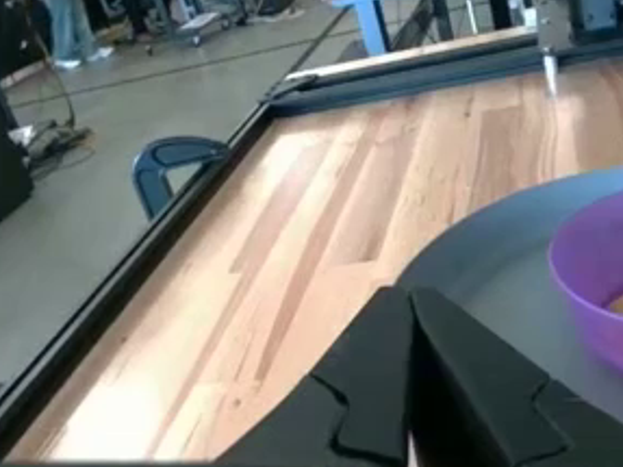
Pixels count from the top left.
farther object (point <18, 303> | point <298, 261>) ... Point <18, 303>
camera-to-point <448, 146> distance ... 0.60 m
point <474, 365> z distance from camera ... 0.08 m
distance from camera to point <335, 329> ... 0.42 m
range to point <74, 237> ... 3.23 m
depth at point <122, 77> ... 5.04 m
